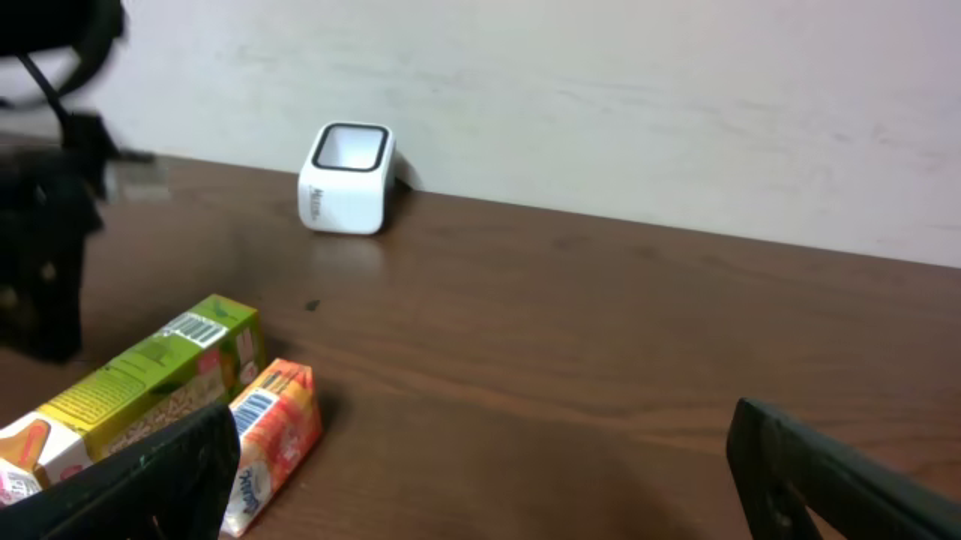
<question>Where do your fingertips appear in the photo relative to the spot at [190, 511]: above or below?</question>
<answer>Above.</answer>
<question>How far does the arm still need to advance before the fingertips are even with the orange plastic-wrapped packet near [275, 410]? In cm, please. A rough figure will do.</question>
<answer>~12 cm.</answer>
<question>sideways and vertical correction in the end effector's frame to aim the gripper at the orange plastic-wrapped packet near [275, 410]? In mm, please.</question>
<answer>101 mm to the left; 94 mm down.</answer>
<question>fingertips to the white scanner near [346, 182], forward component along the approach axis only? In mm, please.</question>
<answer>~403 mm.</answer>
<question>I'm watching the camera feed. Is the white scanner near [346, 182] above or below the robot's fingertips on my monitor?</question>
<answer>Above.</answer>
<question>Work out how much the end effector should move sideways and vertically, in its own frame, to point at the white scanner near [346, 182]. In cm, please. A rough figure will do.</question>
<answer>13 cm to the left; 5 cm down.</answer>
